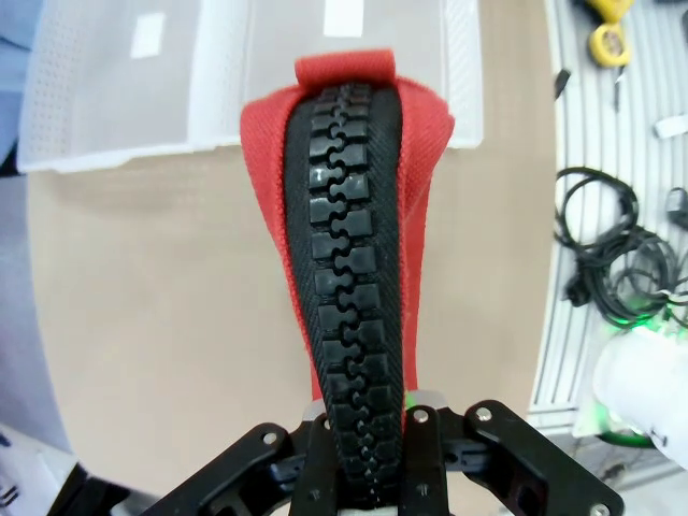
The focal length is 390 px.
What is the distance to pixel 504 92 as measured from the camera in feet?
1.059

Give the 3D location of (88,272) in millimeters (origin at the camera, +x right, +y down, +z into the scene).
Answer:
(-291, 9, 375)

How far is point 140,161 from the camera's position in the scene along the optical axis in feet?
1.152

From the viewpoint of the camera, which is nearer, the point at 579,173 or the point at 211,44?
the point at 211,44

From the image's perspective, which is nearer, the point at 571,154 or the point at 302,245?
the point at 302,245

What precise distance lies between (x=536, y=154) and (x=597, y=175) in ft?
0.645

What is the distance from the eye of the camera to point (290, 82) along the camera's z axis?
328mm

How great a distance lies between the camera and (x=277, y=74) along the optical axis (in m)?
0.328

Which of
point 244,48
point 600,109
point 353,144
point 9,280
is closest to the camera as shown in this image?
point 353,144

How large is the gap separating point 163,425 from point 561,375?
54.9 cm

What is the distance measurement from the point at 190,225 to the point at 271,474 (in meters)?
0.309

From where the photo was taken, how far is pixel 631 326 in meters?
0.449

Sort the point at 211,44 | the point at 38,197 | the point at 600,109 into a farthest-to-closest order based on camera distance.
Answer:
1. the point at 600,109
2. the point at 38,197
3. the point at 211,44

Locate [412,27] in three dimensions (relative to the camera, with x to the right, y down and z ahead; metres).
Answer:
(0.062, -0.221, 0.315)

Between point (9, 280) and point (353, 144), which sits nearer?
point (353, 144)

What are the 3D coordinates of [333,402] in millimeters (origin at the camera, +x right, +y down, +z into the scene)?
(-3, 29, 80)

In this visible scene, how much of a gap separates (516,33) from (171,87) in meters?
0.346

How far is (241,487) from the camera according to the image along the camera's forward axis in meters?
0.088

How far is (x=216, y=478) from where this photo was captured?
85mm

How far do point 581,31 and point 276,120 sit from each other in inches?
22.53

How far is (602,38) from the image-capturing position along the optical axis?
0.382 metres

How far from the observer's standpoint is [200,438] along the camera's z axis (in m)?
0.401

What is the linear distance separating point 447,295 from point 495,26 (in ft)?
0.883
